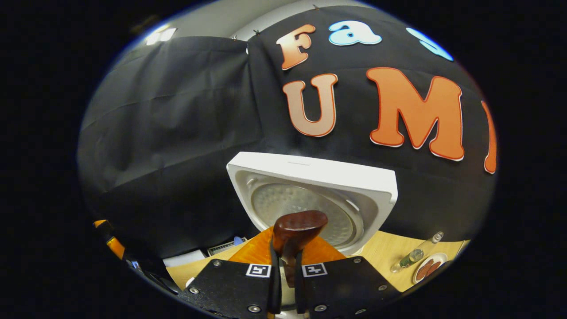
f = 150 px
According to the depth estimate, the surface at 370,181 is 12.0cm from the camera.
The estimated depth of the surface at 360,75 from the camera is 34.6cm.
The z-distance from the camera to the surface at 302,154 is 67.4cm.
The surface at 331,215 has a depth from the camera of 16.9cm.
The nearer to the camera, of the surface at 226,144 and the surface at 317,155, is the surface at 317,155.
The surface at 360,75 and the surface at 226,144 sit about 85.6cm from each other.
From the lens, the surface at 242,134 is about 83.4cm away.
